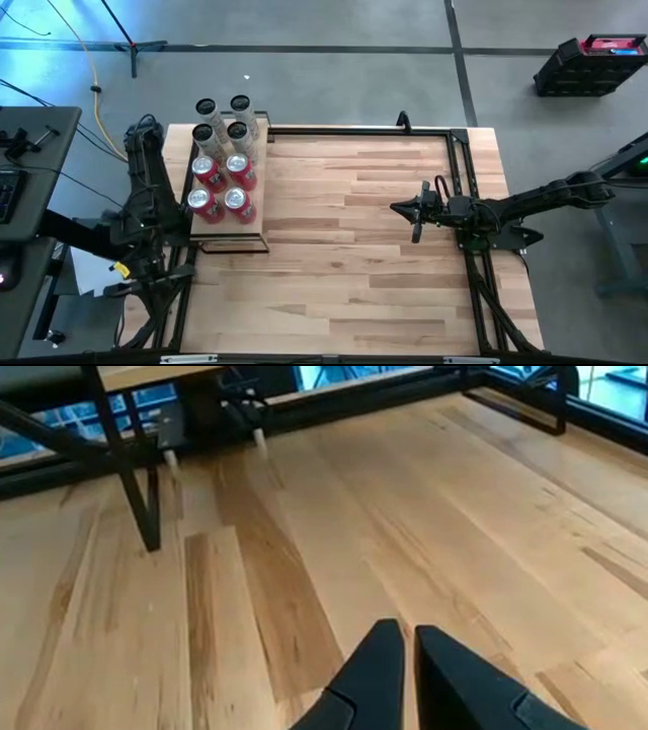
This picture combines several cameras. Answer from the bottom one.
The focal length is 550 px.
distance between the surface at [47, 495] and the surface at [441, 722] ... 661mm.
range offset the surface at [374, 517] behind the surface at [441, 722] ... 376mm.
the surface at [552, 481] or the surface at [232, 380] farther away ... The surface at [232, 380].
distance from camera to the surface at [47, 495] ... 649mm.
the surface at [351, 510]/the surface at [263, 723] closer to camera ... The surface at [263, 723].
line length the surface at [351, 510] to the surface at [232, 380] ... 302mm.
the surface at [552, 481] → the surface at [263, 723] length ... 322mm.
